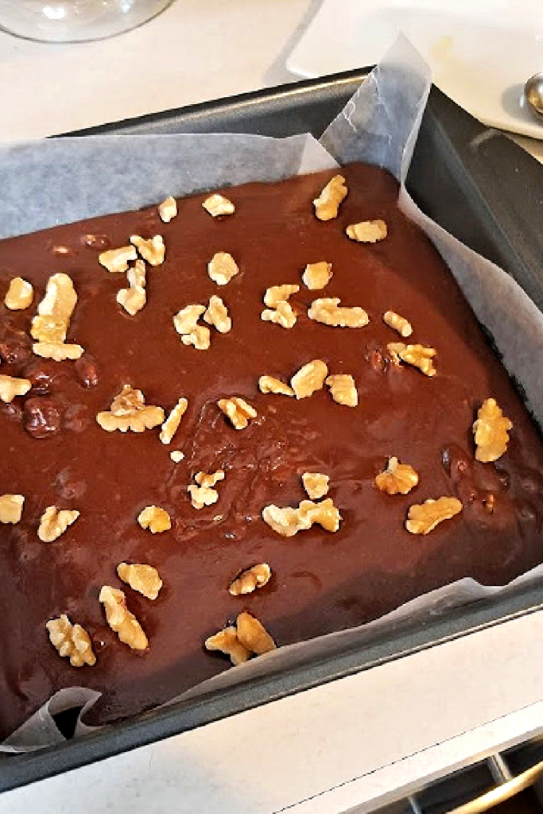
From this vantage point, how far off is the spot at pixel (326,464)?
Its depth is about 55.2cm.
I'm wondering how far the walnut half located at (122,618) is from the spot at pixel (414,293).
They're about 18.4cm apart.
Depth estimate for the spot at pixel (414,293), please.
Depth: 60.1cm.
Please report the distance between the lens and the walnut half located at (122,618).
51.3cm.
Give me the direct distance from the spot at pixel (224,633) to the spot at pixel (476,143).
That's roughly 24.1cm.
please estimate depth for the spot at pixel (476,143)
It's about 62.2cm away.
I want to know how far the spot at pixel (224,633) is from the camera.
It's about 51.2cm away.
